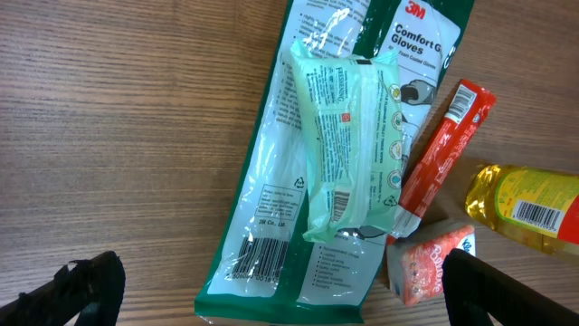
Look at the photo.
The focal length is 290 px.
Query: If the gripper moves left in the camera's view, relative to the bottle at (521,198) is it heading toward it or away from it?
Result: away from it
Query: Would 'it's to the left of the bottle at (521,198)' be a correct hint for locating the pale green wipes packet at (348,89) in this photo?
Result: yes
